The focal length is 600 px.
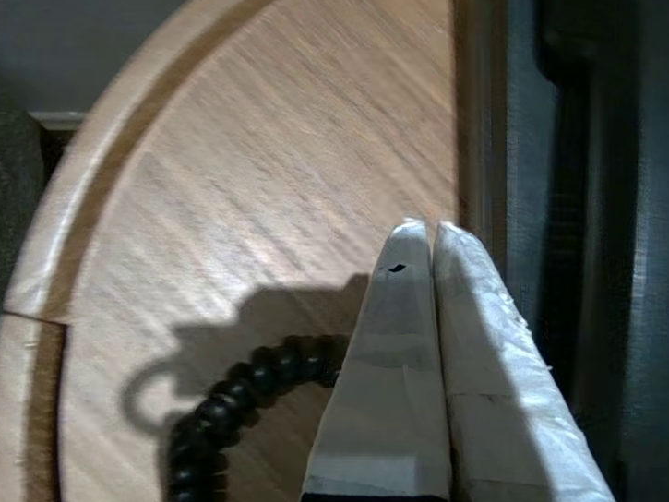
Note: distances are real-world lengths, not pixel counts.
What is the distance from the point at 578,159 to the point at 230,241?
117 millimetres

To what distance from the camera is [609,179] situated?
0.14m

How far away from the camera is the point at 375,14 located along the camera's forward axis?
0.23m

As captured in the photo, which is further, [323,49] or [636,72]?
[323,49]

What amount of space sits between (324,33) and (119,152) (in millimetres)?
85

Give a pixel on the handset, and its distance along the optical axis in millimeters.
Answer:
[658, 253], 128 millimeters

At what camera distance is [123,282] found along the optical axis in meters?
0.20

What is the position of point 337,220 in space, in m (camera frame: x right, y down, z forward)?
(0.001, -0.011, 0.217)

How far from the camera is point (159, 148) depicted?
21.2cm

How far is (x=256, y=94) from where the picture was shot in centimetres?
22.0

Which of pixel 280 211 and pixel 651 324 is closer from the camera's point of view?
pixel 651 324

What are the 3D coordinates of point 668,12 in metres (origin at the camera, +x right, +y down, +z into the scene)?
(0.077, -0.055, 0.134)

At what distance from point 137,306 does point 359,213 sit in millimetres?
82

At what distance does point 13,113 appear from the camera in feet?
1.99

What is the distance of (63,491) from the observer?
19.4 centimetres

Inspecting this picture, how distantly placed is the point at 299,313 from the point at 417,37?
11.1 cm

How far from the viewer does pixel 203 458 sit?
189 millimetres
